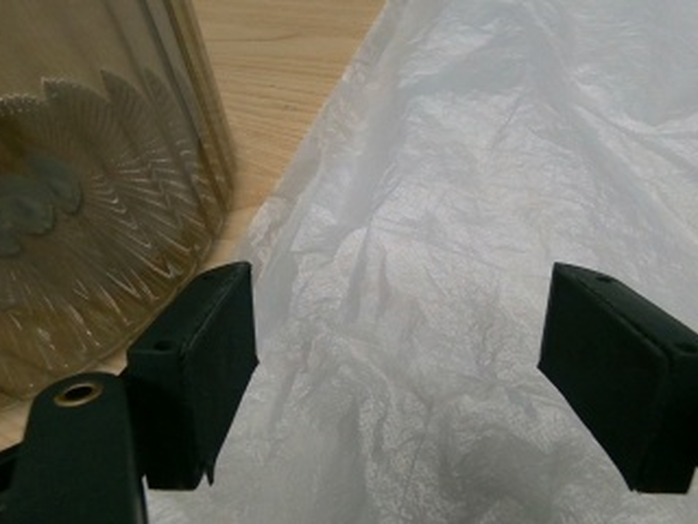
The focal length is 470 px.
### need distance the wrinkled bag near (552, 164) to the spot at (592, 335)
Around 4.4 inches.

### Identify the one closer to the camera: the spot at (592, 335) or the spot at (293, 66).
The spot at (592, 335) is closest.

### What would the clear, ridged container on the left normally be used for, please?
Holding things, such as liquids or food

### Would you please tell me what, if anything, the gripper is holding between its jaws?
The gripper isn't holding anything between its jaws.

### Tell me how far into the scene the spot at (550, 210) sits, measured from the camera.
Estimated at 6.5 inches.

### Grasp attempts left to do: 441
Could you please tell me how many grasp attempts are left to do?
There are 441 grasp attempts left to do.

### The spot at (149, 145) is it farther from camera than the wrinkled bag near (552, 164)? Reply YES or NO.
NO

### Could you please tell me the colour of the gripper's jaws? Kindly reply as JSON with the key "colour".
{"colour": "black"}

